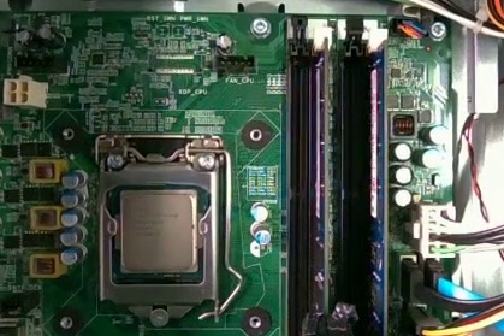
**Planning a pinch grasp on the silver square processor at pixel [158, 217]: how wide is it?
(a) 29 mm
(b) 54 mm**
(a)

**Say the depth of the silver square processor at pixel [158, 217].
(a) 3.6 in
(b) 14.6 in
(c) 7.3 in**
(c)

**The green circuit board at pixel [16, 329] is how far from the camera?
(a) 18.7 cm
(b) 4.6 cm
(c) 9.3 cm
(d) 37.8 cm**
(a)

